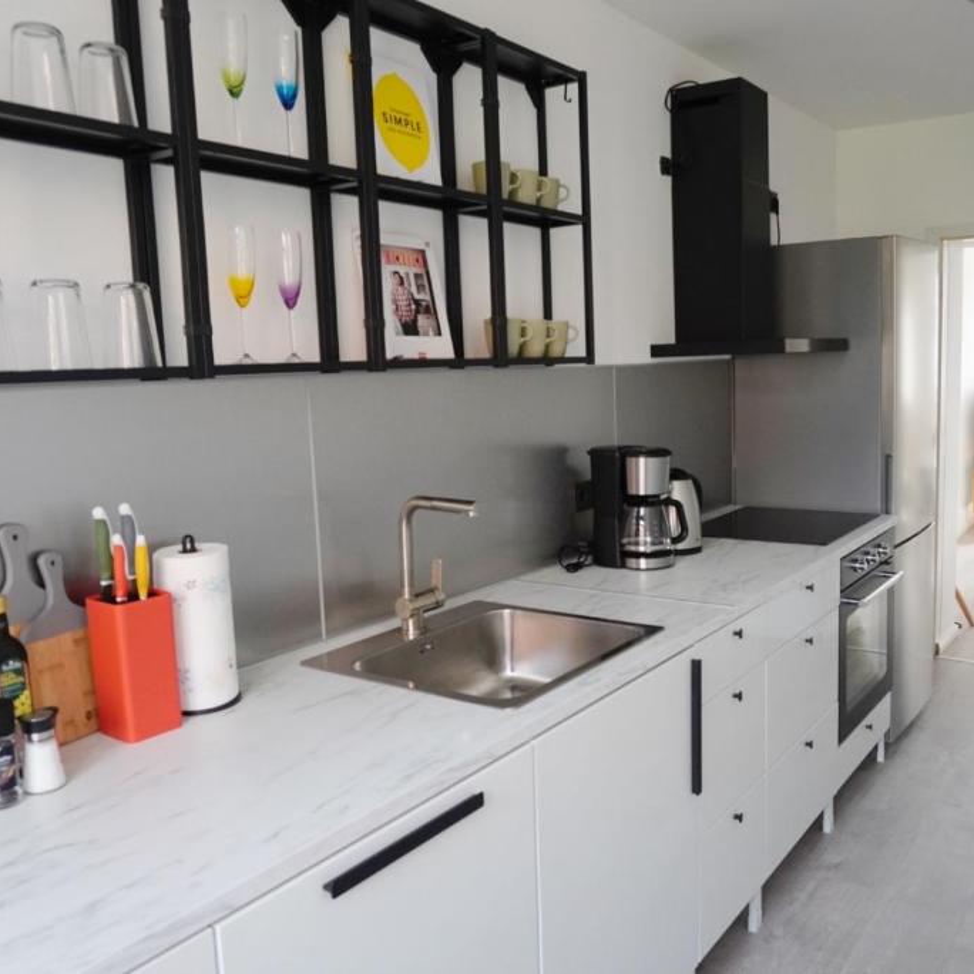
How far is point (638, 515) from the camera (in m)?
2.66
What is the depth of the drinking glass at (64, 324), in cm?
146.6
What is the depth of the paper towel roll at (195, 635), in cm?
159.2
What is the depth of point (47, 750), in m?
1.32
